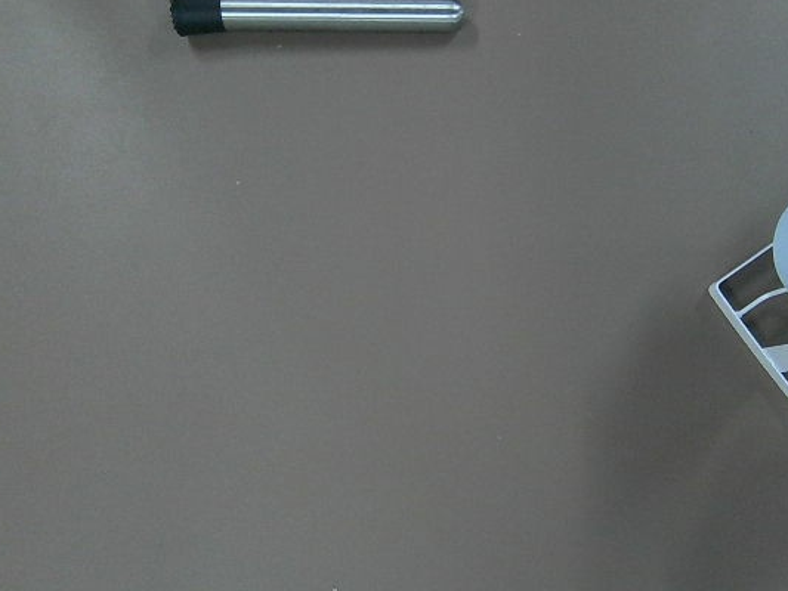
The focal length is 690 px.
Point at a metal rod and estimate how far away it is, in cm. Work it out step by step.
Position in the image: (324, 11)
Opposite edges: (170, 12), (463, 22)
Size in the image = √((463 - 170)² + (22 - 12)²) = 293 px
Physical size ≈ 20.6 cm
Distance = focal length · physical size / size in the image = 690 · 20.6 / 293 = 48.5 cm
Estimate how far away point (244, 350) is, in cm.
48.2
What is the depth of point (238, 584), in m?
0.47
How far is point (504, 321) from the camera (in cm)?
48.7
